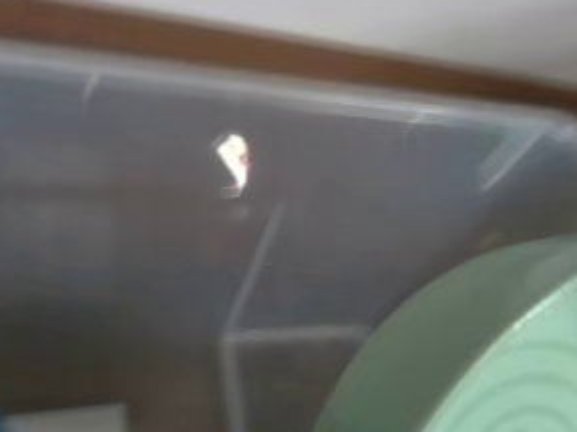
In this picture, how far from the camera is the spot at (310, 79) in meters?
About 0.367 m
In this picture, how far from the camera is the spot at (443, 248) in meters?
About 0.232 m
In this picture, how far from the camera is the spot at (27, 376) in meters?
About 0.230 m
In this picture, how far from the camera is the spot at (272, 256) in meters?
About 0.216 m
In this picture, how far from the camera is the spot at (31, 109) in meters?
About 0.140 m
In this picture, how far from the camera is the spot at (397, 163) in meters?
About 0.180 m
